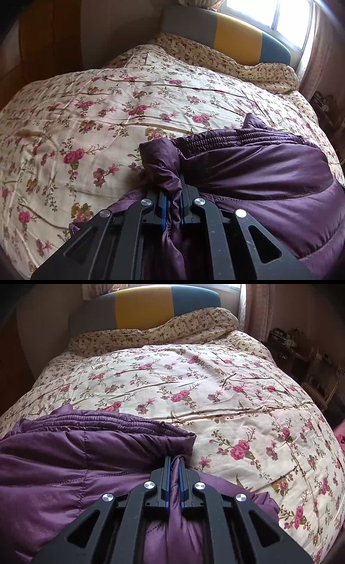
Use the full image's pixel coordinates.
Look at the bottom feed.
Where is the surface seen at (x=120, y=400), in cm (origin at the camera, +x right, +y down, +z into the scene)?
(-7.5, -4.4, 18.6)

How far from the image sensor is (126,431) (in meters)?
0.122

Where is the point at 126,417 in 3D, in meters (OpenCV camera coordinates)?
(-0.047, -0.014, 0.133)

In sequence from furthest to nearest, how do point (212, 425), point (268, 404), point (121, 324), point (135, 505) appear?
point (121, 324) > point (268, 404) > point (212, 425) > point (135, 505)

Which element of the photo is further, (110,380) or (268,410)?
(110,380)

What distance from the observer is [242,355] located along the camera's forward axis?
334 millimetres

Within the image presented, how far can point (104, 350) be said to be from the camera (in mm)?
717

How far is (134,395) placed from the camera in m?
0.193

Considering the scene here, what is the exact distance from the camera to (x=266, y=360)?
13.01 inches

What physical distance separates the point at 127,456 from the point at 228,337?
1007mm

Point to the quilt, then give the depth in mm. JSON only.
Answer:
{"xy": [215, 391], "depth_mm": 202}

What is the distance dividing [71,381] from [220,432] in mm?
359

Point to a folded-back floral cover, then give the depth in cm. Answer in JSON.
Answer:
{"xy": [151, 336], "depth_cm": 68.8}

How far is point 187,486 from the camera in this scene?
0.258ft

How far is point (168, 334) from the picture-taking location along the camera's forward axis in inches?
28.20

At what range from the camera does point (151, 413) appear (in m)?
0.170

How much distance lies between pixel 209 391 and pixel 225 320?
0.949 m

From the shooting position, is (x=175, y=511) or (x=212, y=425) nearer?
(x=175, y=511)

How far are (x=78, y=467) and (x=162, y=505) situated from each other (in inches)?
3.60
